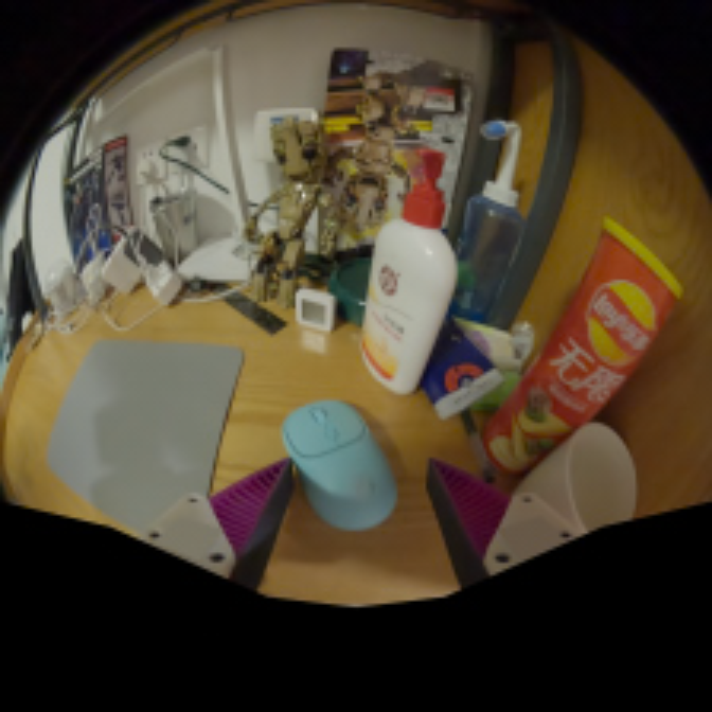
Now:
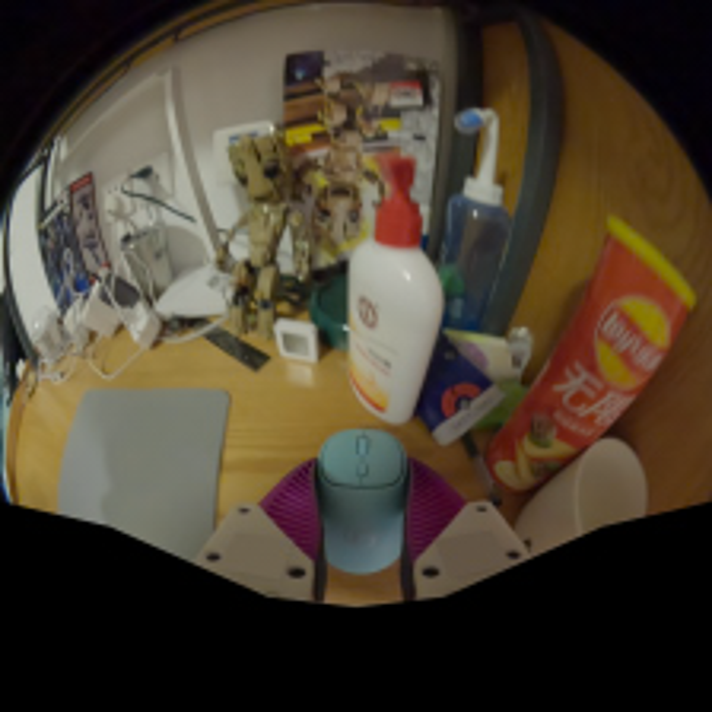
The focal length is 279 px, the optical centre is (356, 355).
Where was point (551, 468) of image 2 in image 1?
[544, 447]
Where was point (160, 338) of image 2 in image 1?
[179, 297]
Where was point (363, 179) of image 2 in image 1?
[392, 172]
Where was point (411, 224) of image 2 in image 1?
[436, 208]
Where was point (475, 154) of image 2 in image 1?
[497, 160]
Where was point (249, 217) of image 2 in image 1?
[282, 194]
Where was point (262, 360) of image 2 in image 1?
[278, 326]
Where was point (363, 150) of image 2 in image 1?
[395, 146]
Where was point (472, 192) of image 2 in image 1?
[490, 194]
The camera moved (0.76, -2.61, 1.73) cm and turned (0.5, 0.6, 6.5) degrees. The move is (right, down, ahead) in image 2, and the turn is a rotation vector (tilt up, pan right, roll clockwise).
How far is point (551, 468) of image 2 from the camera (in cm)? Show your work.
Same point in image 1: (544, 447)
Lens distortion: too large to triangulate
Depth: about 14.6 cm
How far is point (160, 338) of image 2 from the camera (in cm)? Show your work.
Same point in image 1: (179, 297)
Lens distortion: too large to triangulate
Depth: about 31.0 cm
